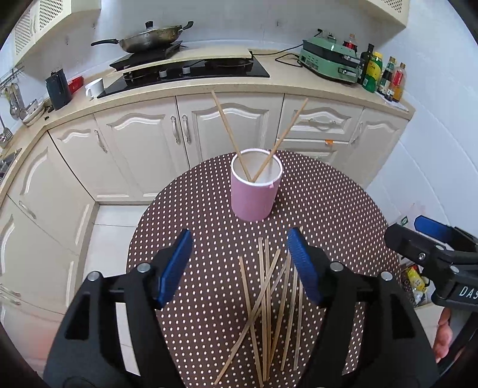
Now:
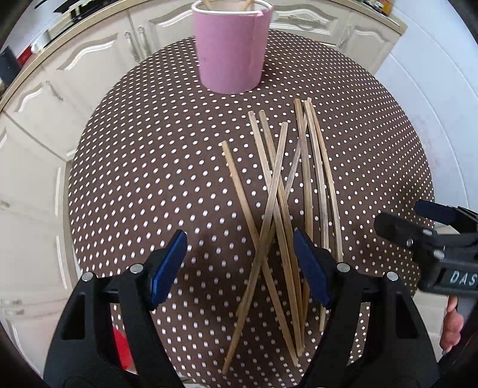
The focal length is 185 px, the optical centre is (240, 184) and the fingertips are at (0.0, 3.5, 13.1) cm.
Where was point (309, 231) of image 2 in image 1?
[280, 314]
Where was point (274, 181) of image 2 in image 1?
[265, 283]
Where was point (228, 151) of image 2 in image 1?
[242, 262]
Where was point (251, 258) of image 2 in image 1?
[245, 321]
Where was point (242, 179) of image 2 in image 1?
[247, 279]
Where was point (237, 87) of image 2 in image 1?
[254, 217]
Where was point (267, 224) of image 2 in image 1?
[257, 305]
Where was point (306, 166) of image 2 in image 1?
[287, 275]
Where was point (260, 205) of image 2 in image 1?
[255, 295]
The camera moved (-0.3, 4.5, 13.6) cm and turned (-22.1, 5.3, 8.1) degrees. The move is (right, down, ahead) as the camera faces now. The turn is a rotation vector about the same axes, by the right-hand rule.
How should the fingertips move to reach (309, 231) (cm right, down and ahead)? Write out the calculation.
Same point in image 1: (280, 314)
Lens distortion: too large to triangulate
Estimated depth ≈ 15.4 cm
Right of the camera ≈ 6.2 cm
Down from the camera ≈ 4.2 cm
From the fingertips = (right, down, depth) − fingertips = (6.2, 4.2, 15.4) − (0.0, 3.5, 13.1) = (6.2, 0.7, 2.3) cm
Would closing now pinch that exact spot? no
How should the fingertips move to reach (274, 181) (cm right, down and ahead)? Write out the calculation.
Same point in image 1: (265, 283)
Lens distortion: too large to triangulate
Estimated depth ≈ 16.1 cm
Right of the camera = (x − centre x) × depth / focal length = (274 − 240) × 16.1 / 185 = 3.0 cm
Down from the camera = (y − centre y) × depth / focal length = (181 − 184) × 16.1 / 185 = -0.3 cm
From the fingertips = (right, down, depth) − fingertips = (3.0, -0.3, 16.1) − (0.0, 3.5, 13.1) = (3.0, -3.8, 3.0) cm
Would closing now pinch that exact spot? no
